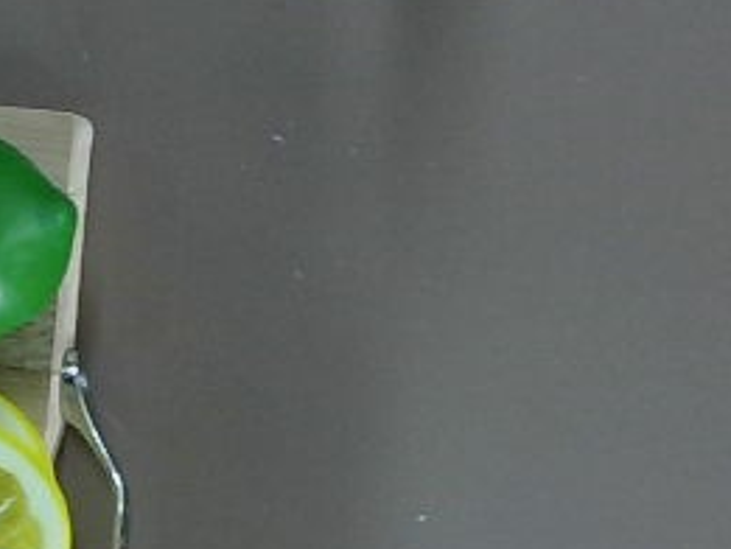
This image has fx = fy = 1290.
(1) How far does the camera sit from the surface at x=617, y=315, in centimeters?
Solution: 33.0
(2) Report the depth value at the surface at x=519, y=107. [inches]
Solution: 12.9
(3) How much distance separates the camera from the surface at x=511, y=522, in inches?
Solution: 13.1
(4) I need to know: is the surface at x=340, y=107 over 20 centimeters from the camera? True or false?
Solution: true
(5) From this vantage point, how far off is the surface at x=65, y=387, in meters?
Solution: 0.323
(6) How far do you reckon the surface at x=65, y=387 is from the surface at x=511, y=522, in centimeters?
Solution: 11.6
